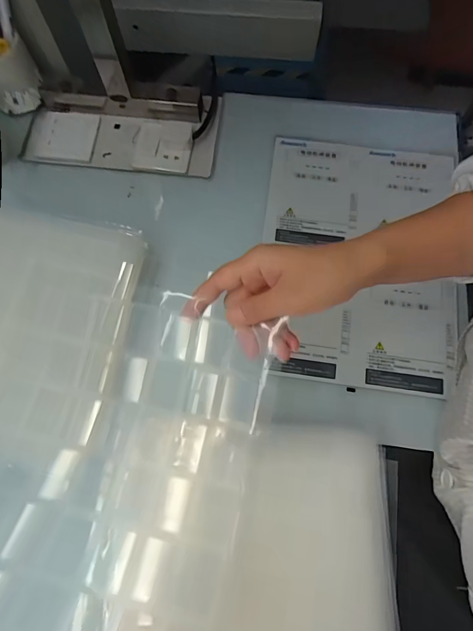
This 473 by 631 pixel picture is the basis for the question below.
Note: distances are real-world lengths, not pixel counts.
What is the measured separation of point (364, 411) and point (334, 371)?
0.060 m

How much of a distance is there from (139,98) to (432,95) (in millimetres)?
875

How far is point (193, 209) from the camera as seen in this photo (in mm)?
581

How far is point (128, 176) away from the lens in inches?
22.59

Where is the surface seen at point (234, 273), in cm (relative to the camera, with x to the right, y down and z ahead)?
(-0.2, -3.3, 29.5)

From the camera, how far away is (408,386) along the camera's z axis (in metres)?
0.468

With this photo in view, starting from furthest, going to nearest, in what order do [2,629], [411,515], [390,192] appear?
[390,192], [411,515], [2,629]

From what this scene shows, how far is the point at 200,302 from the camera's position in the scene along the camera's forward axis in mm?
315

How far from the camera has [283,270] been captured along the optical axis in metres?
0.276

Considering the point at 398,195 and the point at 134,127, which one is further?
the point at 134,127

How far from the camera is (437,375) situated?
0.472 m

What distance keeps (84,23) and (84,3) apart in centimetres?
2.7

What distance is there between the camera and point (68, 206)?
22.51 inches

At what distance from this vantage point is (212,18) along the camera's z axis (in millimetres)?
661

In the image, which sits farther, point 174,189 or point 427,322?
point 174,189

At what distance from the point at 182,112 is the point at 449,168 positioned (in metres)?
0.423

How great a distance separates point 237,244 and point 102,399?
365mm

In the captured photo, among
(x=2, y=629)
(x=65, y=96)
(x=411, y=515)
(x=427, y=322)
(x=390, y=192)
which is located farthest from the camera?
(x=65, y=96)

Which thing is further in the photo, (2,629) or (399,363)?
(399,363)

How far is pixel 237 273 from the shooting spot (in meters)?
0.293

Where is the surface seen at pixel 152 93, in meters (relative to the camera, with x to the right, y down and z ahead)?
(-0.133, -0.351, 0.588)

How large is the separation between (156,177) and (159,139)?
6.7 centimetres

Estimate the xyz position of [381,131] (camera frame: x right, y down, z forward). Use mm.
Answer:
(243, -307, 621)
